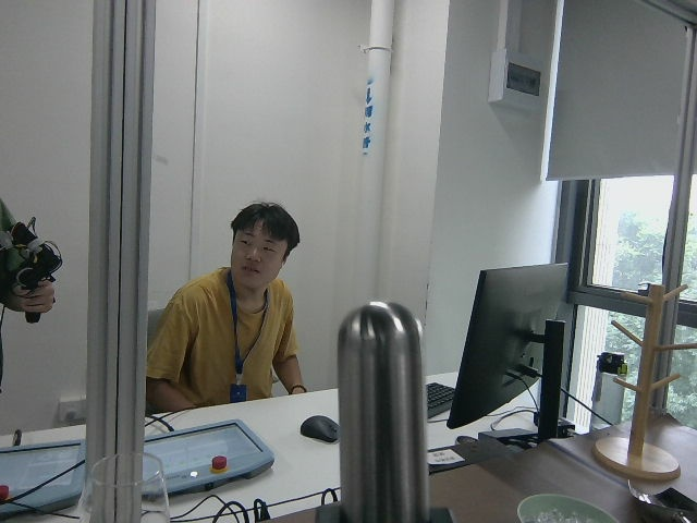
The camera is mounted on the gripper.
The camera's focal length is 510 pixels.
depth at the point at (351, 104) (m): 2.83
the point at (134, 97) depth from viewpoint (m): 0.56
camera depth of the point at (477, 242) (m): 2.57
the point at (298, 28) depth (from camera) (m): 2.64
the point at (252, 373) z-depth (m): 1.56
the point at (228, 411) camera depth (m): 1.35
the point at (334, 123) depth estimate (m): 2.80
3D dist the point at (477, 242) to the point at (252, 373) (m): 1.45
